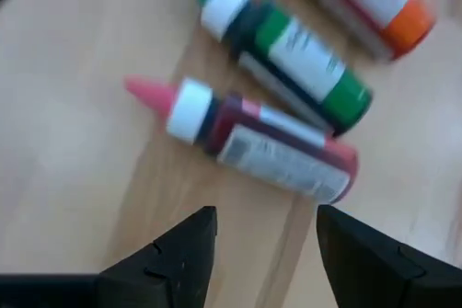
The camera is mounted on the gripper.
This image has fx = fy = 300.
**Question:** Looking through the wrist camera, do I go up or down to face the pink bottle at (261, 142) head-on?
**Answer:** up

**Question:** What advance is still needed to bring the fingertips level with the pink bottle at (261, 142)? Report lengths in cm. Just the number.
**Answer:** 3.6

